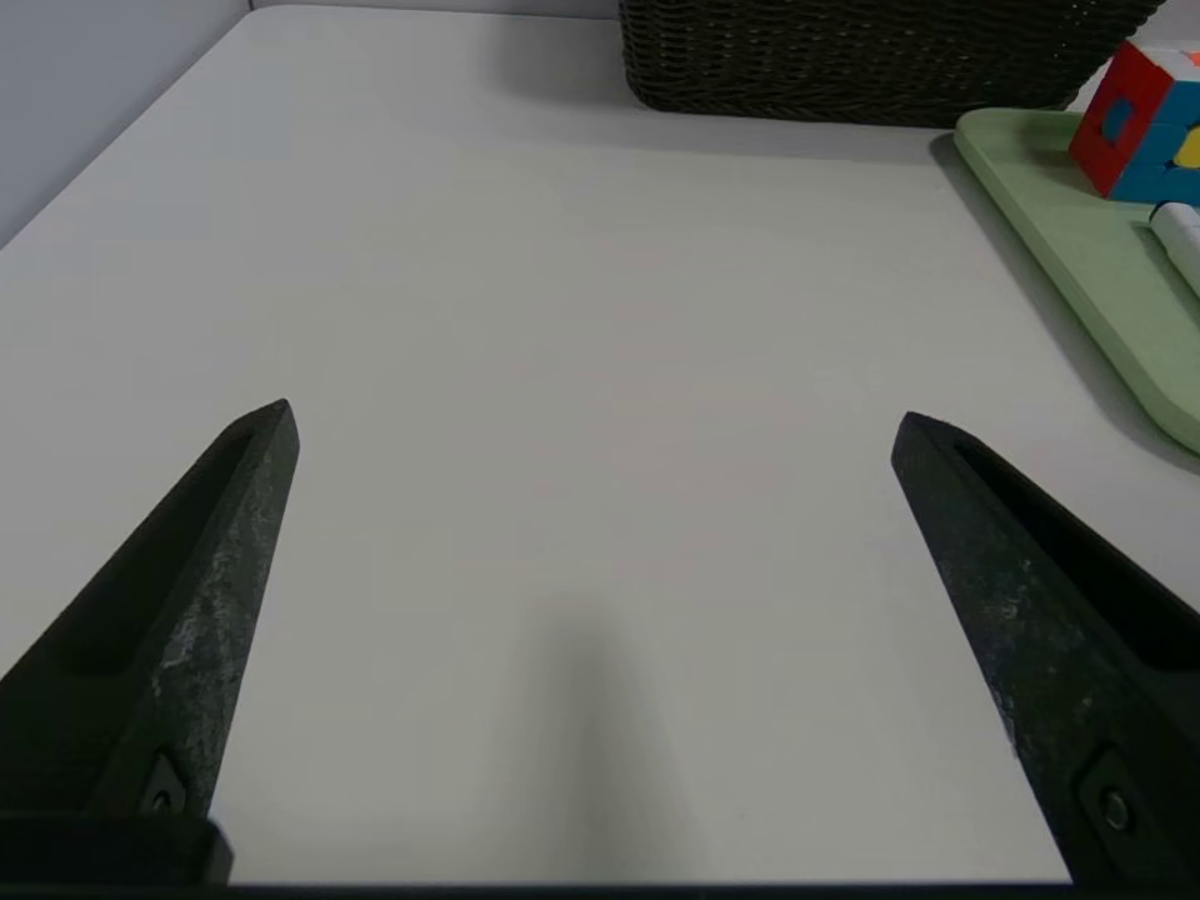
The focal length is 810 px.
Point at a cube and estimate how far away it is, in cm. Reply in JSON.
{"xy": [1196, 101], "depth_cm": 33.9}
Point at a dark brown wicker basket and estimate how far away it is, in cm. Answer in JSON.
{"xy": [840, 60], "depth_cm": 40.5}
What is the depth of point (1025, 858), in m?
0.167
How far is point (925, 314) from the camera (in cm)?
31.0
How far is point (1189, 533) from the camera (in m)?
0.231
